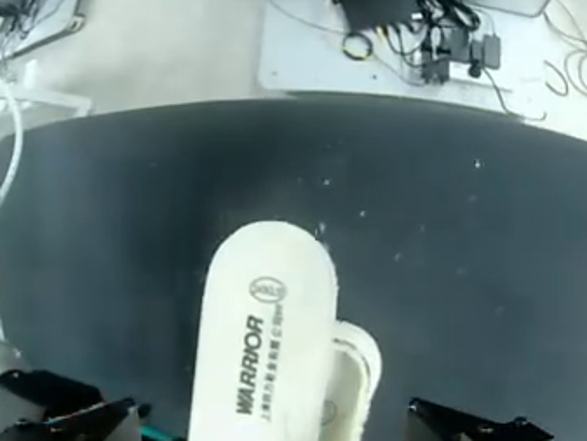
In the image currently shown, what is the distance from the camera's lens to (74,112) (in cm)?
129.9

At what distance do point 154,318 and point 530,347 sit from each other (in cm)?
36.9

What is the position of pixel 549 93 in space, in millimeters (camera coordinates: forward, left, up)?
(790, -699, 379)

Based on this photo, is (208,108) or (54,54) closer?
(208,108)

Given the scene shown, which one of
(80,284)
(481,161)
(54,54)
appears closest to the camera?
(481,161)

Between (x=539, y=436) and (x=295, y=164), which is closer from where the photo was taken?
(x=539, y=436)

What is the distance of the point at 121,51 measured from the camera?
1.245 m

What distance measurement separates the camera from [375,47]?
0.898 metres

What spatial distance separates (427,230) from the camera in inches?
10.90

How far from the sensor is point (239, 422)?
0.163 metres

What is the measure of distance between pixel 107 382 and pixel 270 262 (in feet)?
1.239

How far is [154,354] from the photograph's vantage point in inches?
14.51

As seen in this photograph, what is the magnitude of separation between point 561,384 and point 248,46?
1.145 m

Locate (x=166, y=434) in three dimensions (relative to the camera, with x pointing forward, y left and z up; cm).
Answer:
(37.3, 15.4, -25.7)

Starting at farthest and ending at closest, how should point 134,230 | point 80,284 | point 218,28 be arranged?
point 218,28 > point 80,284 > point 134,230

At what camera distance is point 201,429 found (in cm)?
16.7

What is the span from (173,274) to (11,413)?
0.211 metres

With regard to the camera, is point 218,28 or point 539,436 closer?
point 539,436

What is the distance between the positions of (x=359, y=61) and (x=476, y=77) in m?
0.307

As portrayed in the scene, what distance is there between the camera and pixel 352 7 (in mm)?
874

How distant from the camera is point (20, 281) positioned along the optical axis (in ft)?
1.488

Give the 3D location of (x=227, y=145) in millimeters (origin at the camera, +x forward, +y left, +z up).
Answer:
(326, 59, 69)

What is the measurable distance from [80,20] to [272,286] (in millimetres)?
1777
